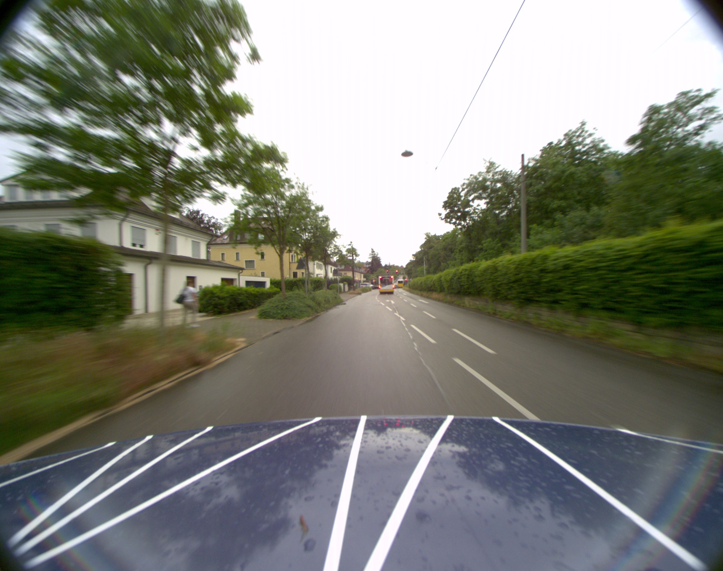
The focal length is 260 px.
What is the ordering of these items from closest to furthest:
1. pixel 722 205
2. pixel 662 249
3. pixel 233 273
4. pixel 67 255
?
pixel 662 249
pixel 67 255
pixel 722 205
pixel 233 273

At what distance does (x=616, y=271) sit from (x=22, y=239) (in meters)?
13.7

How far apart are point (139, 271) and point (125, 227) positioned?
10.4 feet

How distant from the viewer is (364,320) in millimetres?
12365

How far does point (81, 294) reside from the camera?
6779 mm

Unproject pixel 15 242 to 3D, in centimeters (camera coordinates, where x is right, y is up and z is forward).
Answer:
(-735, 91, 556)

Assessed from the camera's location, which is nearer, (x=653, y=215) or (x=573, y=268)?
(x=573, y=268)

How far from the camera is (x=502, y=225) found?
1215 inches

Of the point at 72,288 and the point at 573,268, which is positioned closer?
the point at 72,288

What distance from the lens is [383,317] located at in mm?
13245

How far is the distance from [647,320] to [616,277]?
1.23 metres

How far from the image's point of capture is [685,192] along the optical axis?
1217 centimetres

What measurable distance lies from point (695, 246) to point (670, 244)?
633 mm

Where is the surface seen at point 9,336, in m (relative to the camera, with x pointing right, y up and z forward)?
(-7.22, -1.05, 5.35)

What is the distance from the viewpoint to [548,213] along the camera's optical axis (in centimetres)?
2495

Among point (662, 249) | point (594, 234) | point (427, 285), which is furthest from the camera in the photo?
point (427, 285)

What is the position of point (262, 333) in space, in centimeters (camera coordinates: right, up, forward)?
(-359, -174, 939)

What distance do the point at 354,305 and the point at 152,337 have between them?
16174mm

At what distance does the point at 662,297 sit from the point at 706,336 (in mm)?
925

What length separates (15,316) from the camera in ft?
18.5

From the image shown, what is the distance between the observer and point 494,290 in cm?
1282

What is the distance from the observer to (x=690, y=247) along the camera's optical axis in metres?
4.63

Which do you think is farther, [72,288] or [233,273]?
[233,273]
